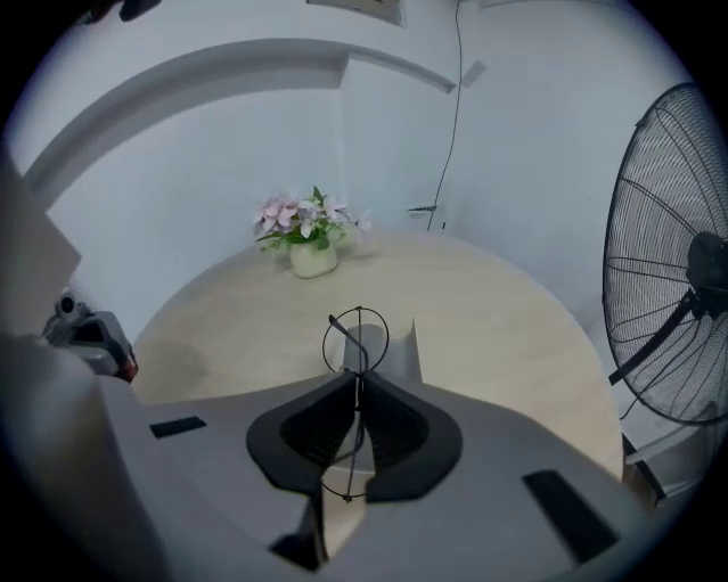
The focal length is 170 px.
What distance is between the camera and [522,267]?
86.0cm

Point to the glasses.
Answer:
[358,338]

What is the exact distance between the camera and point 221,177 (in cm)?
50.6

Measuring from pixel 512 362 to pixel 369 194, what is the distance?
93.8 cm

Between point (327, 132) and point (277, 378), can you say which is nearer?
point (277, 378)

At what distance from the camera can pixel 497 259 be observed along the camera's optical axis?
424 millimetres

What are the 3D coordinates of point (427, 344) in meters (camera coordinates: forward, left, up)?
(0.232, -0.091, -0.077)

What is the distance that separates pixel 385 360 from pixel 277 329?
179mm

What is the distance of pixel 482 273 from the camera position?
36.5 centimetres

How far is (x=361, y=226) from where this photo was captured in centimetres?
29.0

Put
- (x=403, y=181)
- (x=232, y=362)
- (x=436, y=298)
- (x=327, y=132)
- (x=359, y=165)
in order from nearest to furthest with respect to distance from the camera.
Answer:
1. (x=232, y=362)
2. (x=436, y=298)
3. (x=327, y=132)
4. (x=359, y=165)
5. (x=403, y=181)

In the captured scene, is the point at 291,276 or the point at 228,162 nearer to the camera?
the point at 291,276

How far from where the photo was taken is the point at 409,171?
85.9 cm

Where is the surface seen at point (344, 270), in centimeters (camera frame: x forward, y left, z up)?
(38.7, 4.4, 4.7)

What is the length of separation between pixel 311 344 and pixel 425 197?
44.89 inches

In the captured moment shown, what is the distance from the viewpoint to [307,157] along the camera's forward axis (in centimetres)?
65.2

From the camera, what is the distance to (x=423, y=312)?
0.918 ft

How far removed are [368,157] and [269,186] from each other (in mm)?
501
